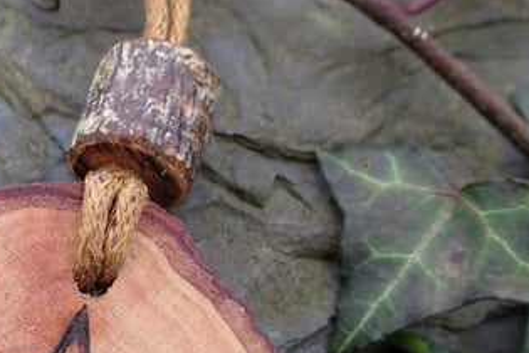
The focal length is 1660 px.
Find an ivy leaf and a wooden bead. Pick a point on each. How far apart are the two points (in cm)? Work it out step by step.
Ivy leaf: pixel (434, 242), depth: about 14.8 cm
Wooden bead: pixel (148, 116), depth: about 13.1 cm
Difference across the image: about 2.8 cm
Depth difference = 14.8 - 13.1 = 1.7 cm
Straight-line distance = sqrt(difference across the image^2 + depth difference^2) = sqrt(2.8^2 + 1.7^2) = 3.3 cm
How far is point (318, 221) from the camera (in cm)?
15.4
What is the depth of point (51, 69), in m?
0.159
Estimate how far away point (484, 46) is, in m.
0.163
